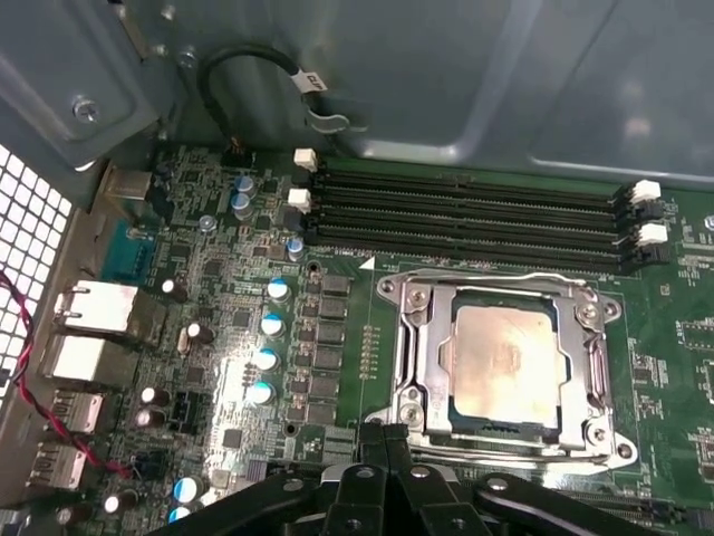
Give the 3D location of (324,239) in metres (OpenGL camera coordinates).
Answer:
(-0.013, 0.014, -0.189)

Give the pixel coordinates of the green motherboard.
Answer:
(223, 325)

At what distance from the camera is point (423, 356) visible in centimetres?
17.2

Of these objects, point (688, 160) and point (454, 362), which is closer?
point (454, 362)

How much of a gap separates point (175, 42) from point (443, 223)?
0.124 metres

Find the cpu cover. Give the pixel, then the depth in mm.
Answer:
[428,335], 174 mm

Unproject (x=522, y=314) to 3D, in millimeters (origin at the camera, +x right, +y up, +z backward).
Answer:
(67, -16, -176)

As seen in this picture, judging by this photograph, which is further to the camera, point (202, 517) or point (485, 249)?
point (485, 249)

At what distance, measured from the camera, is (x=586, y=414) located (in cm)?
16.4

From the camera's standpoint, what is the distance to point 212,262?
190 mm

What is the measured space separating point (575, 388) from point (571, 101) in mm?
109

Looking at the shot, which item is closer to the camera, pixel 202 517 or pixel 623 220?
pixel 202 517

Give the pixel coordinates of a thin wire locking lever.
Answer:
(537, 276)

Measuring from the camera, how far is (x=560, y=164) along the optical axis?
201mm

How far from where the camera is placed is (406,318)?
7.02 inches

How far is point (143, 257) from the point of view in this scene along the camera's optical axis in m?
0.186

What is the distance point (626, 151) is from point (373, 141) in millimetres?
110

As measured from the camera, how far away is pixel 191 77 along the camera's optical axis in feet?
0.550

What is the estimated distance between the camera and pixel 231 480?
0.526ft

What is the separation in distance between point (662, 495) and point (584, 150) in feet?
0.456
